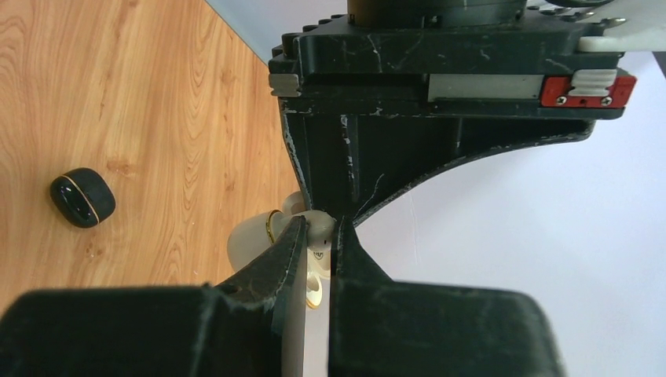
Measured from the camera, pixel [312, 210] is 0.153 meters away.
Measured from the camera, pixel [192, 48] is 0.498 meters away.
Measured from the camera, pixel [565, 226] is 0.546 meters away.
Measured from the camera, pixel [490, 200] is 0.604 meters away.
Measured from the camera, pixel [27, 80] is 0.297 meters away.
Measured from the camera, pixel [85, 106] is 0.340 meters away.
